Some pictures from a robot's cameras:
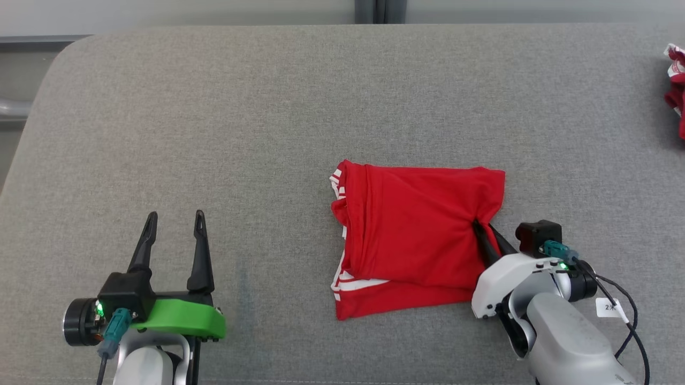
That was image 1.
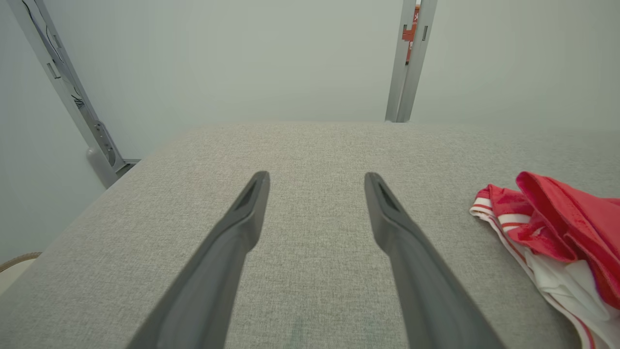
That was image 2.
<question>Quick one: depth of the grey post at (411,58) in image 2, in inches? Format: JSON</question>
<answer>{"estimate_in": 25.0}</answer>
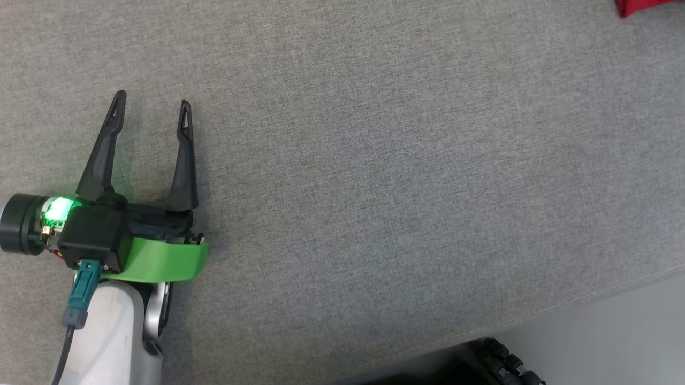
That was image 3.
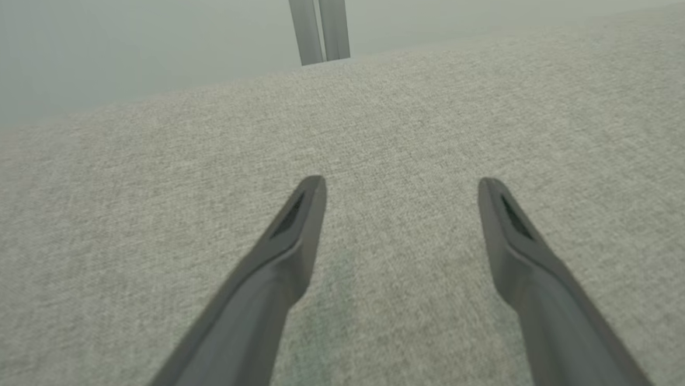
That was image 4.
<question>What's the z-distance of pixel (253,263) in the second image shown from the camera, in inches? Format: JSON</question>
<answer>{"estimate_in": 7.8}</answer>
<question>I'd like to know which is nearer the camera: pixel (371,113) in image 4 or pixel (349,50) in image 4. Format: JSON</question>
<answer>{"estimate": "pixel (371,113) in image 4"}</answer>
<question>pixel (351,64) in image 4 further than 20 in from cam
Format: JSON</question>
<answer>{"estimate": false}</answer>
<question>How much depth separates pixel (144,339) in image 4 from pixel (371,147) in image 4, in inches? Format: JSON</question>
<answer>{"estimate_in": 2.2}</answer>
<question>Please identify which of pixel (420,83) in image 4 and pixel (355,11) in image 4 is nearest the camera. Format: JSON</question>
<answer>{"estimate": "pixel (420,83) in image 4"}</answer>
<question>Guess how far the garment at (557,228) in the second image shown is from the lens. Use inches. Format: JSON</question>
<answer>{"estimate_in": 6.2}</answer>
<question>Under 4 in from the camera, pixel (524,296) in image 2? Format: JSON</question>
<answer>{"estimate": false}</answer>
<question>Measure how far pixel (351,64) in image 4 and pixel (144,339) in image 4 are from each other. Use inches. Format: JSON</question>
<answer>{"estimate_in": 7.8}</answer>
